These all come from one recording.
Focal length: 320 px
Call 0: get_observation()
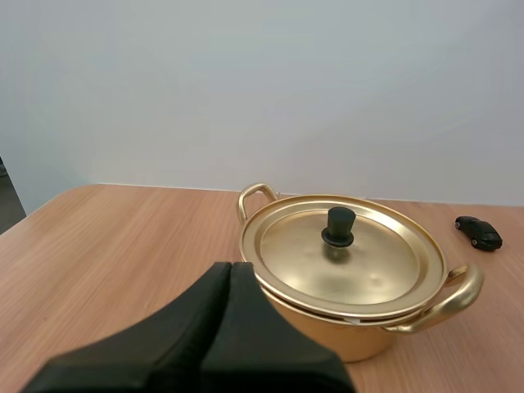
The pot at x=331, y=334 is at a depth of 213 mm.
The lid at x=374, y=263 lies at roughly 239 mm from the camera.
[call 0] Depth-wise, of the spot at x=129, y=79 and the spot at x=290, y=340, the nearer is the spot at x=290, y=340.
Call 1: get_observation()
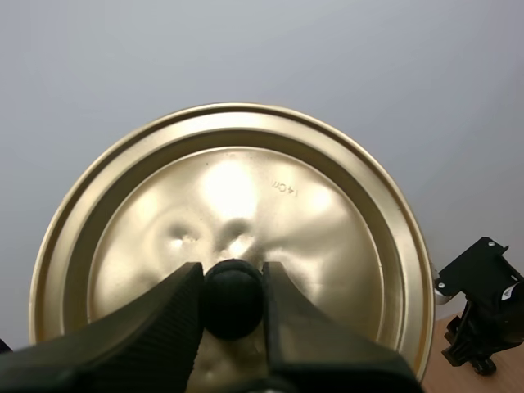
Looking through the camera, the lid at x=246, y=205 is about 151 mm away.
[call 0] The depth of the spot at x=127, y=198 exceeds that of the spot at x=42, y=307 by 188 mm.
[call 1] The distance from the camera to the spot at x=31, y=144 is 422 mm.
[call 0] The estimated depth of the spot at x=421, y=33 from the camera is 386 mm.
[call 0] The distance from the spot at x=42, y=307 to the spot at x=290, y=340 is 320 mm.
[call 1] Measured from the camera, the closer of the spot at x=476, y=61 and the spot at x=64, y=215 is the spot at x=64, y=215.
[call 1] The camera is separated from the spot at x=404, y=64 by 433 mm.
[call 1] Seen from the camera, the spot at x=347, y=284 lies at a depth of 144 mm.
